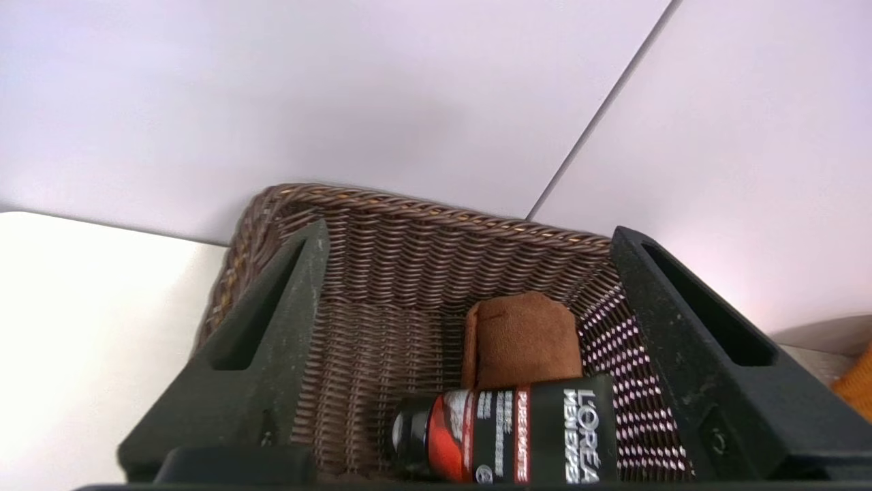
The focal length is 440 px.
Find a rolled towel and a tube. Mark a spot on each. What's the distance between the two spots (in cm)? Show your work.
Rolled towel: at (524, 337), depth ~ 29.3 cm
Tube: at (507, 436), depth ~ 24.4 cm
Offset across the image ~ 4.9 cm
Depth offset = 29.3 - 24.4 = 4.9 cm
Distance = sqrt(offset across the image**2 + depth offset**2) = sqrt(4.9**2 + 4.9**2) = 6.9 cm
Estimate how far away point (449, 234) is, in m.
0.303
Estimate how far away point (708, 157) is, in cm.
25.5
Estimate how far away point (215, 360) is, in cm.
8.0
